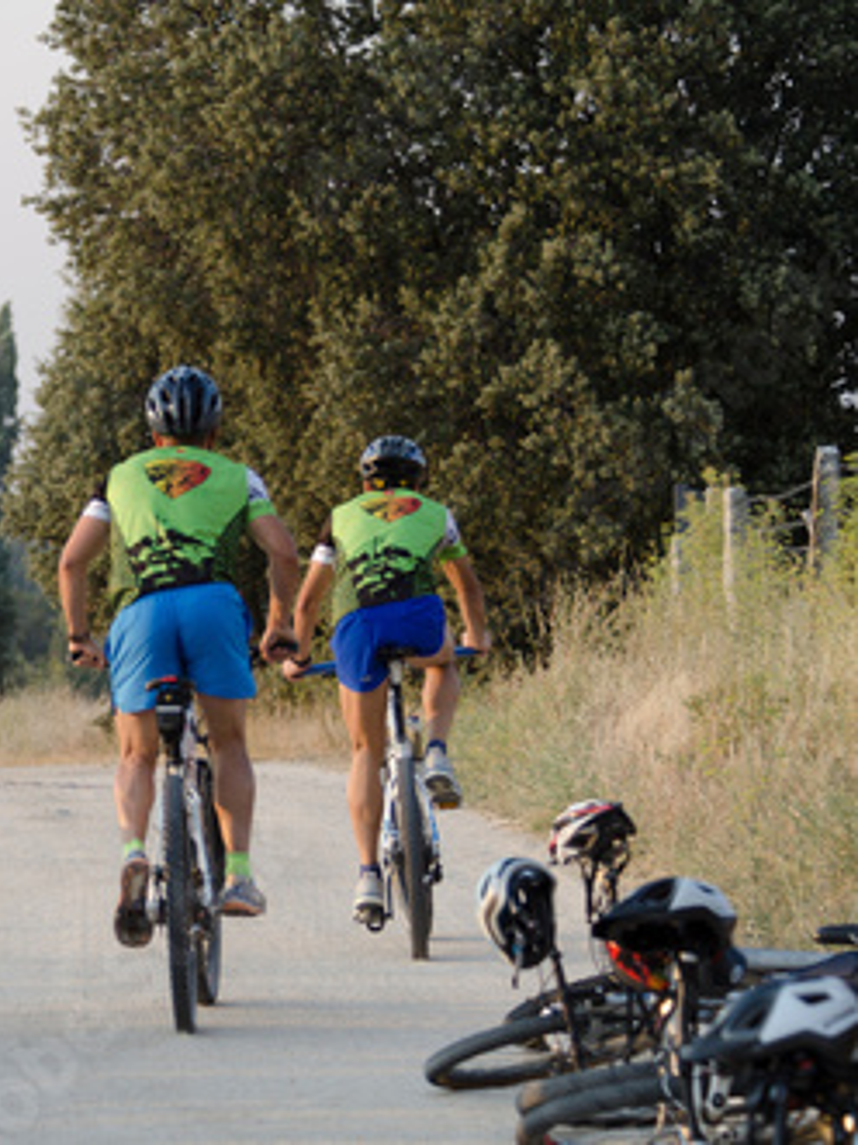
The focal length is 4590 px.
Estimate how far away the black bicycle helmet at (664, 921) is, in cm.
1043.7
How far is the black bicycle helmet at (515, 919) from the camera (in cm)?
1147.7
